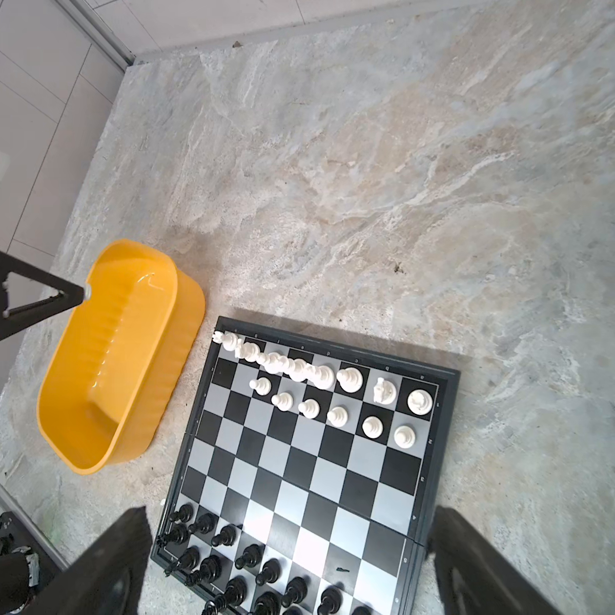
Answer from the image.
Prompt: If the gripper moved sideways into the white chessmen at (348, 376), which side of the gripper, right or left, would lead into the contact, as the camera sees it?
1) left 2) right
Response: 2) right

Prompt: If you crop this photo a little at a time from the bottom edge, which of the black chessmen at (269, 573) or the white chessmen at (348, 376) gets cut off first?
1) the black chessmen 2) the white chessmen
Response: 1) the black chessmen

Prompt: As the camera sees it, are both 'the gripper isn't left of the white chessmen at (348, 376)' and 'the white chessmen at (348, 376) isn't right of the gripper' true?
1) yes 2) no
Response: 2) no

